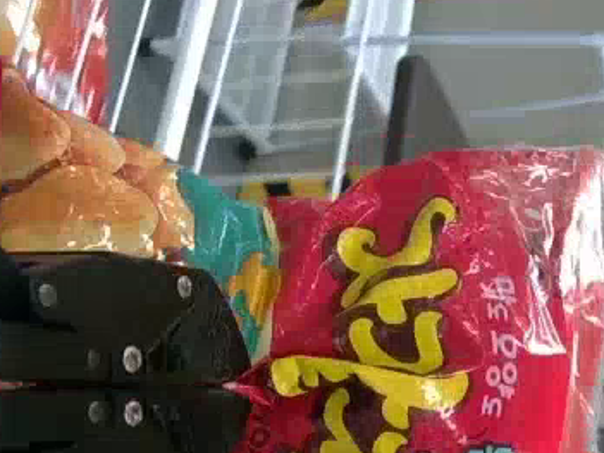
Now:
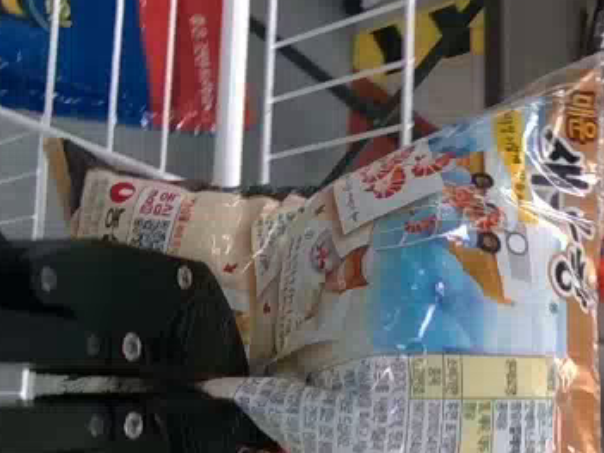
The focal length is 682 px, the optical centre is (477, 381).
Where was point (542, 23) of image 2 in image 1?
hidden
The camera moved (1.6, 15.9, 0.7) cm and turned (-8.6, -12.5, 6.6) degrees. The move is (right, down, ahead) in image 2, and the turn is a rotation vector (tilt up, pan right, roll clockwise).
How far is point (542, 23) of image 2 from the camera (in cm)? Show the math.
Same point in image 1: hidden, so can't triangulate
Depth by eye ≈ 111.0 cm
